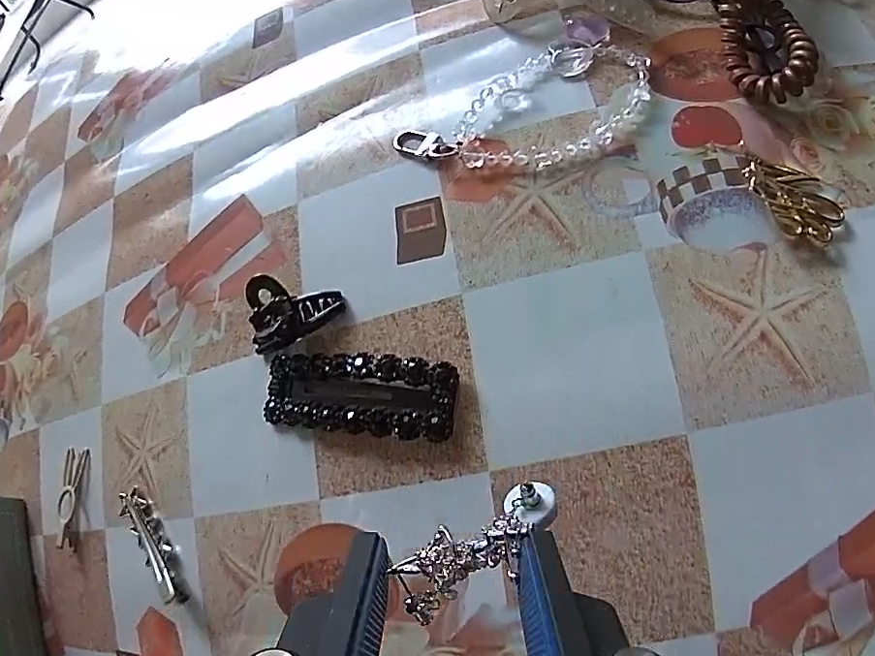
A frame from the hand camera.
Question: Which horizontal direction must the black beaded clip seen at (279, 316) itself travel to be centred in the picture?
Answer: right

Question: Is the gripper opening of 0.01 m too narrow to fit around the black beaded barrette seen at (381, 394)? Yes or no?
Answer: yes

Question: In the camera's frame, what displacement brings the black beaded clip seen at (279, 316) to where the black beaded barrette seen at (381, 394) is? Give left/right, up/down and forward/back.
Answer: right: 0.040 m, down: 0.030 m, back: 0.006 m

